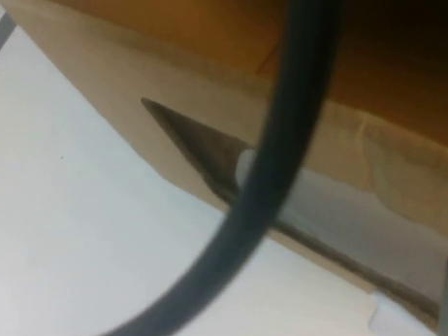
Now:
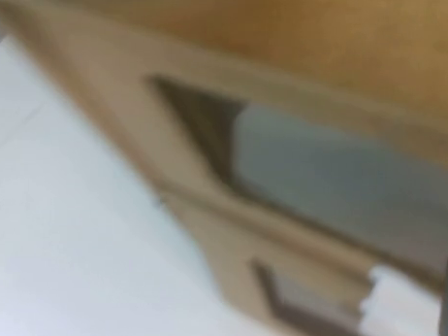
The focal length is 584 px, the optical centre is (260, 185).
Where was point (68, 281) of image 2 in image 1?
[123, 199]
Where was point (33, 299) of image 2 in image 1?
[90, 216]
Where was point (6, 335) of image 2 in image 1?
[66, 249]
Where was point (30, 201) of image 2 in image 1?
[82, 125]
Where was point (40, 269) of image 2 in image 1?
[95, 188]
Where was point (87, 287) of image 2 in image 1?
[142, 206]
